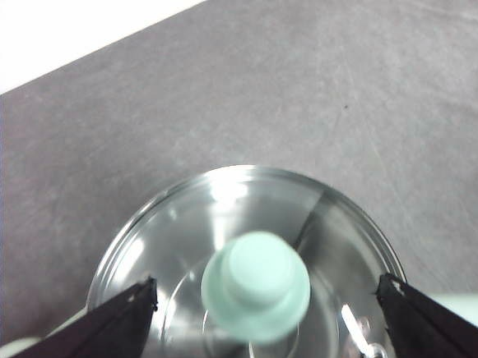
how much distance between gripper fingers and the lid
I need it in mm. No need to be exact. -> 106 mm
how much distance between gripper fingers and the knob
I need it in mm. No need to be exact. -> 27 mm
